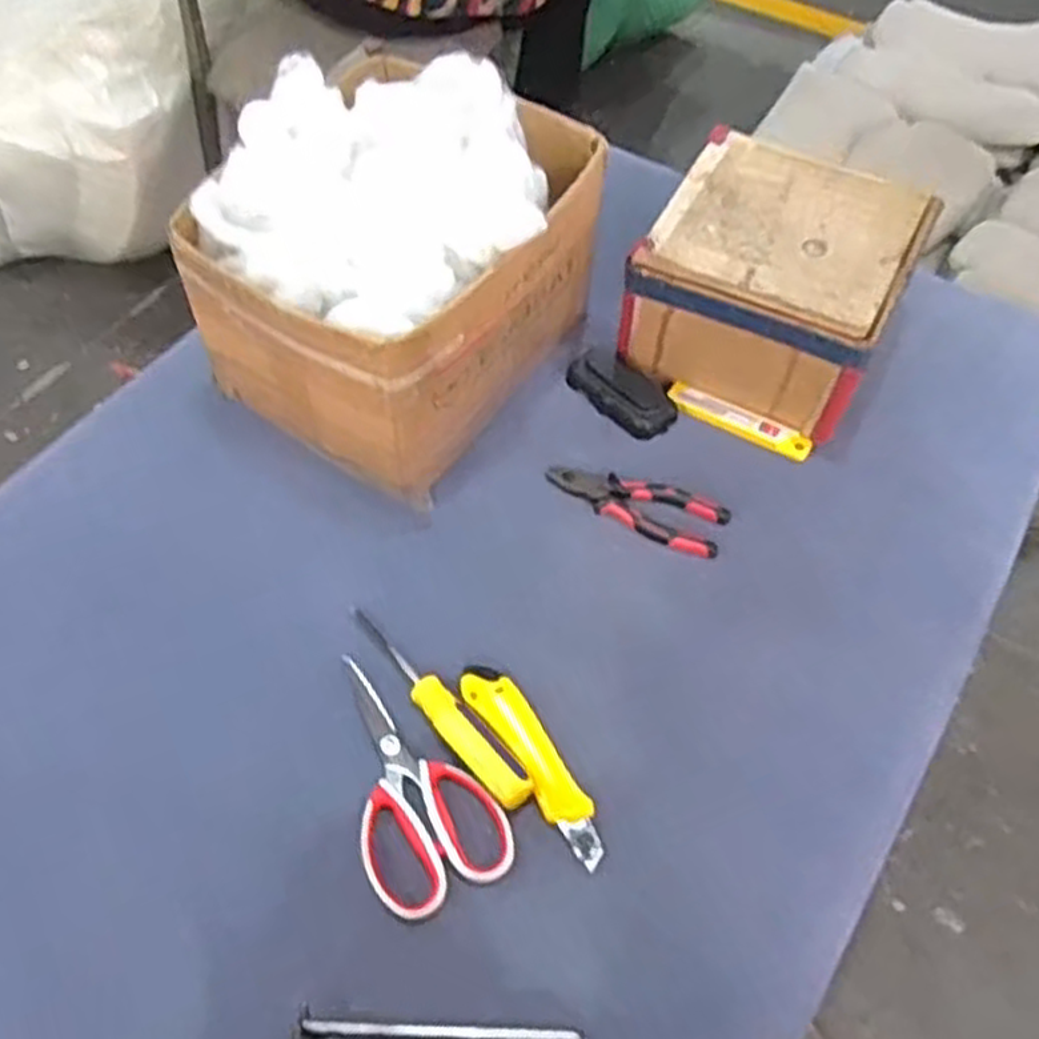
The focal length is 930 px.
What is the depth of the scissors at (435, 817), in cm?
67.3
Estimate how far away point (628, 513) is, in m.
0.797
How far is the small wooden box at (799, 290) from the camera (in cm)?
85.6
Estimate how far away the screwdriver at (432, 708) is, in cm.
70.0
